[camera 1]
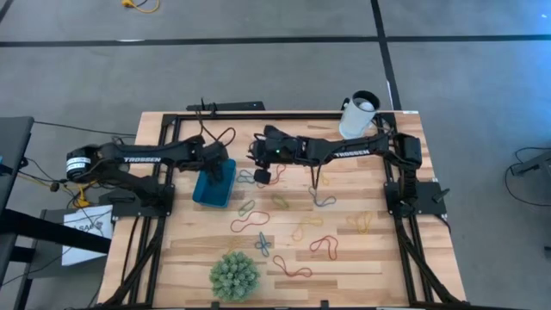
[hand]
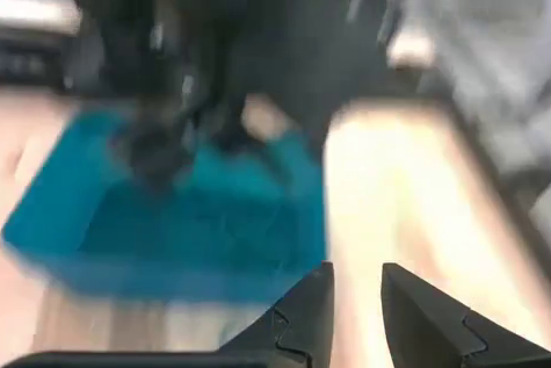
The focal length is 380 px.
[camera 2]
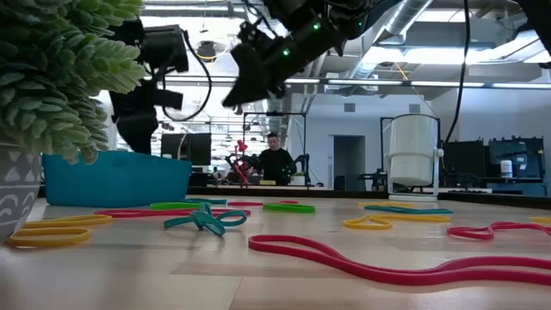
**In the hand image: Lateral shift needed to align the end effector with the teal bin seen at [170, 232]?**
left by 13.2cm

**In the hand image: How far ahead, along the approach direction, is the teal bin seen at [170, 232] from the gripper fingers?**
17.8cm

